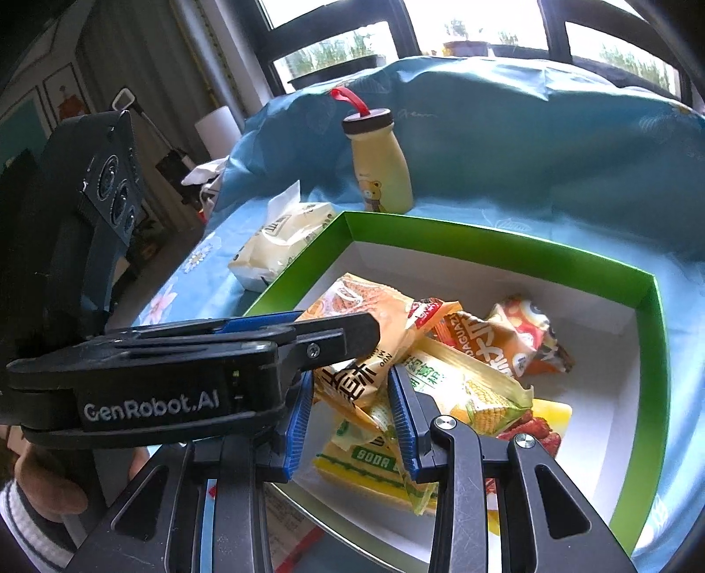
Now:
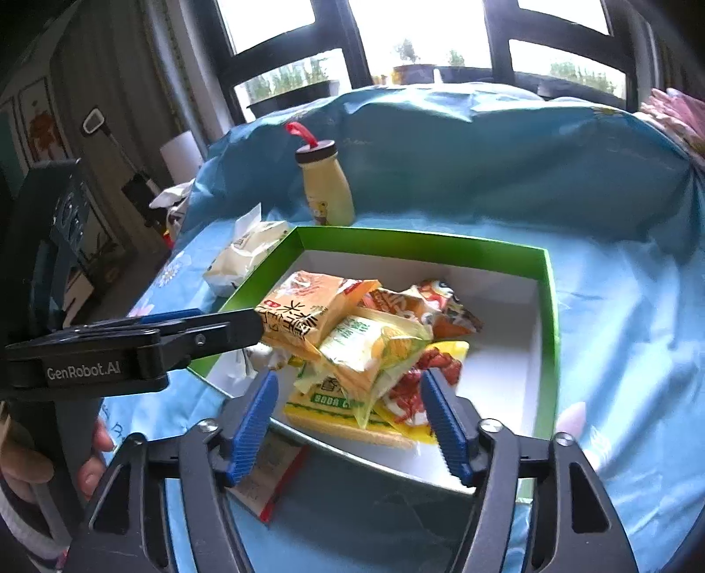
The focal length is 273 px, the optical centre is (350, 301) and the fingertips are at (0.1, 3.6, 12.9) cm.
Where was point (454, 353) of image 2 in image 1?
[552, 420]
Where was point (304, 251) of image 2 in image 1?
[352, 242]
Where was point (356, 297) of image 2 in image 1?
[429, 327]
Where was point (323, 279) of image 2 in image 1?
[379, 295]
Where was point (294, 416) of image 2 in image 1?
[328, 473]
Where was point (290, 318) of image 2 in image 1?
[334, 371]
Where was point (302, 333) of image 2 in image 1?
[352, 396]
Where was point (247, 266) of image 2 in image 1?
[281, 258]
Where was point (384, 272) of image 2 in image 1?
[452, 279]
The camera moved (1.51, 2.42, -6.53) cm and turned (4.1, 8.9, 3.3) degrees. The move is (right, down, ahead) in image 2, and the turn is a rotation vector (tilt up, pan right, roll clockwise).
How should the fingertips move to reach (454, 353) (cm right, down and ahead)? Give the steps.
Match in image 1: (552, 420)
Lens distortion: too large to triangulate
Depth by eye ≈ 16.8 cm
Right of the camera ≈ 6.9 cm
Down from the camera ≈ 3.4 cm
From the fingertips = (right, down, depth) - fingertips = (6.9, 3.4, 16.8) - (0.1, 3.6, 12.9) = (6.8, -0.2, 3.9) cm
If I closed now, would that point be between the fingertips? no
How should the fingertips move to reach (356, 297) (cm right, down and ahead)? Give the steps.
Match in image 1: (429, 327)
Lens distortion: small
Without the rotation = (429, 327) rotated by (-4.1, -8.9, -3.3) degrees = (387, 342)
Parallax in y = 342 - 297 = 45 px
Pixels from centre = 342 - 301 = 41 px
Depth = (focal length × move down - pixels from centre × move ahead) / parallax = (273 × 2.42 - 41 × (-6.53)) / 45 = (660.66 - (-267.73)) / 45 = 928.39 / 45 = 20.6 cm
Right of the camera = (x - centre x) × depth / focal length = (356 - 350) × 20.6 / 273 = 0.5 cm
Down from the camera = (y - centre y) × depth / focal length = (297 - 301) × 20.6 / 273 = -0.3 cm
From the fingertips = (right, down, depth) - fingertips = (0.5, -0.3, 20.6) - (0.1, 3.6, 12.9) = (0.4, -3.9, 7.7) cm
If I closed now, would that point be between the fingertips? no
